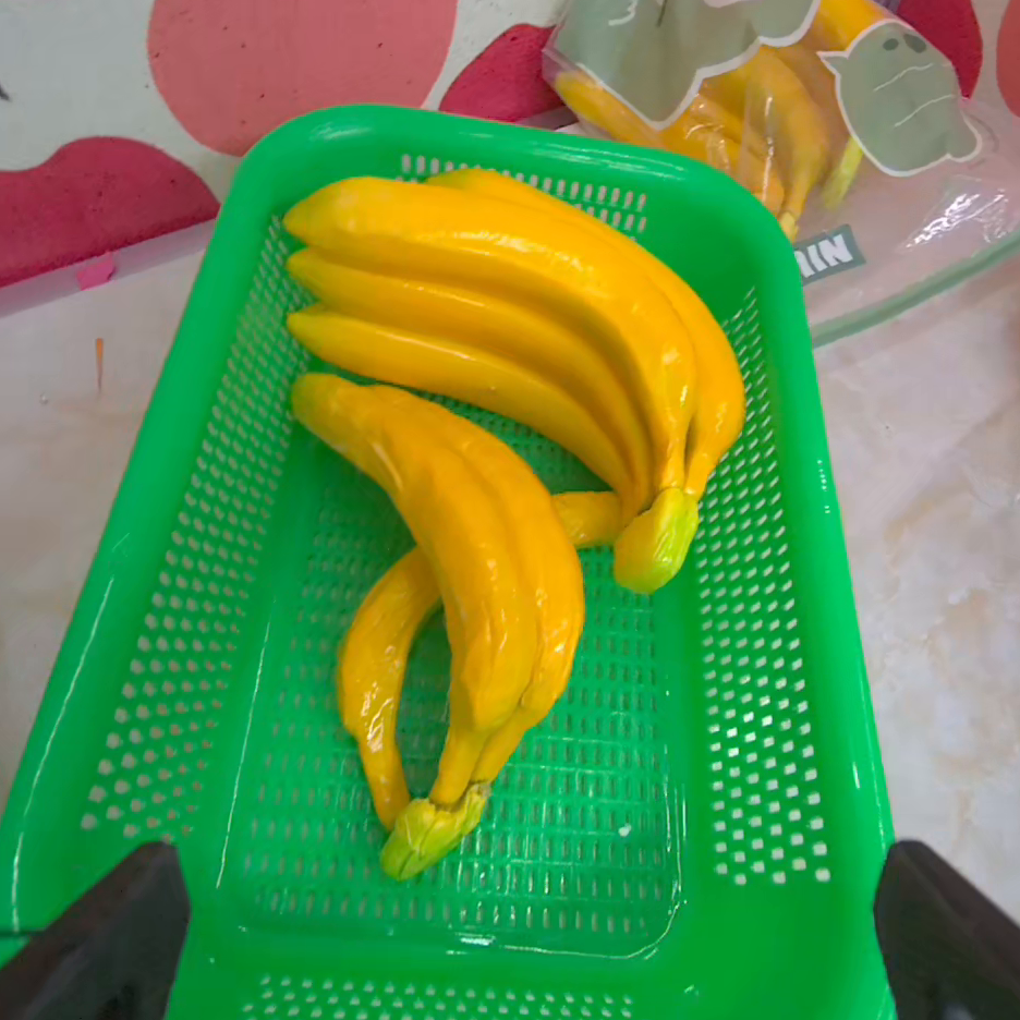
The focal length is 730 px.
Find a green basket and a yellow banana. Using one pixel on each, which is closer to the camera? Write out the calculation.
Green basket: at (633, 961), depth: about 28.4 cm
Yellow banana: at (481, 322), depth: about 34.0 cm
Compare the depths: 28.4 < 34.0
Closer: green basket
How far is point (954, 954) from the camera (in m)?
0.079
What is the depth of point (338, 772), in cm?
30.5
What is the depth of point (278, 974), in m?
0.259
